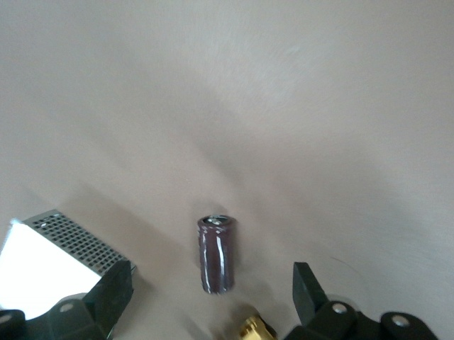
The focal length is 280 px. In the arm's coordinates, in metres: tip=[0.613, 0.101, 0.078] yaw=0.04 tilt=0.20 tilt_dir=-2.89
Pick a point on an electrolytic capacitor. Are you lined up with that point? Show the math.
Electrolytic capacitor: at (215, 254)
Where the gripper would land: (233, 235)
Error right in the image ≈ -0.014 m
Error up in the image ≈ -0.014 m
Image right, in the arm's axes = (cos(yaw), sin(yaw)) = (cos(0.04), sin(0.04)) = (0.999, 0.040)
Image up, in the arm's axes = (-sin(yaw), cos(yaw)) = (-0.040, 0.999)
Move = error right × image right + error up × image up = -0.014 × (0.999, 0.040) + (-0.014) × (-0.040, 0.999) = (-0.013, -0.015) m
Target = tip + move = (0.613, 0.101) + (-0.013, -0.015) = (0.600, 0.086) m
Distance to move = √((-0.013)² + (-0.015)²) = 0.01985 m
Lined up (within 0.02 m)? 0.01985 < 0.02, so yes
